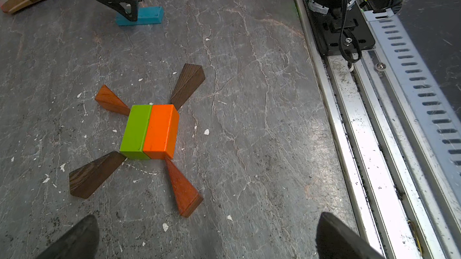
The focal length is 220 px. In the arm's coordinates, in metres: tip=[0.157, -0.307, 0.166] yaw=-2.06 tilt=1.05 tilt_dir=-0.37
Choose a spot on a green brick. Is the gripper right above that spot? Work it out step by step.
Green brick: pixel (132, 143)
Where the gripper would land: (239, 242)
Error right in the image ≈ -0.117 m
Error up in the image ≈ 0.097 m
Image right, in the arm's axes = (cos(yaw), sin(yaw)) = (cos(-2.06), sin(-2.06)) = (-0.470, -0.883)
Image up, in the arm's axes = (-sin(yaw), cos(yaw)) = (0.883, -0.470)
Move = error right × image right + error up × image up = -0.117 × (-0.470, -0.883) + 0.097 × (0.883, -0.470) = (0.141, 0.058) m
Target = tip + move = (0.157, -0.307) + (0.141, 0.058) = (0.298, -0.249) m
Distance to move = √(0.141² + 0.058²) = 0.152 m
Lined up (within 0.02 m)? 0.152 ≥ 0.02, so no
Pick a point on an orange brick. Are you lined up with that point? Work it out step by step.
Orange brick: pixel (161, 137)
Where the gripper would land: (239, 242)
Error right in the image ≈ -0.082 m
Error up in the image ≈ 0.101 m
Image right, in the arm's axes = (cos(yaw), sin(yaw)) = (cos(-2.06), sin(-2.06)) = (-0.470, -0.883)
Image up, in the arm's axes = (-sin(yaw), cos(yaw)) = (0.883, -0.470)
Move = error right × image right + error up × image up = -0.082 × (-0.470, -0.883) + 0.101 × (0.883, -0.470) = (0.128, 0.025) m
Target = tip + move = (0.157, -0.307) + (0.128, 0.025) = (0.285, -0.282) m
Distance to move = √(0.128² + 0.025²) = 0.130 m
Lined up (within 0.02 m)? 0.130 ≥ 0.02, so no
